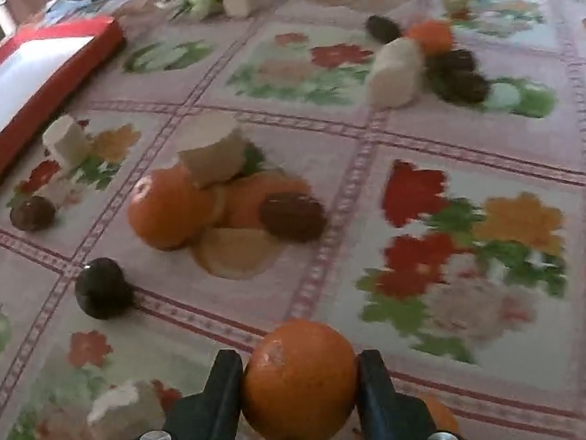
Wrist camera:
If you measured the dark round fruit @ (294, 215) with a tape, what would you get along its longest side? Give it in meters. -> ~0.030 m
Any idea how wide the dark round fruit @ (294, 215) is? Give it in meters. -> ~0.021 m
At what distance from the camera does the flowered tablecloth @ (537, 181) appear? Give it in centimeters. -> ~17.9 cm
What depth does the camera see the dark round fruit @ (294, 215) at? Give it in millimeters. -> ~174 mm
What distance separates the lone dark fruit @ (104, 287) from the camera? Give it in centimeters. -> ~16.5 cm
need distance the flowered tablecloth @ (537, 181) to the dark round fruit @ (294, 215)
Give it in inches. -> ~4.7 in
